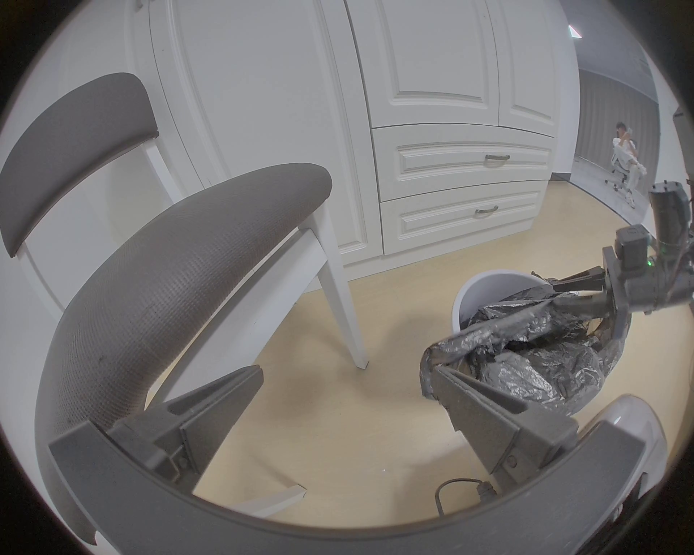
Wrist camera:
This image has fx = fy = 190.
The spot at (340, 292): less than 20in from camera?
yep
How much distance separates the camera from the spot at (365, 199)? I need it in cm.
The depth is 45.6cm.
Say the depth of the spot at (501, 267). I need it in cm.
56.0cm or so.
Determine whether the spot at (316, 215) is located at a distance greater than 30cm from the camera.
nope
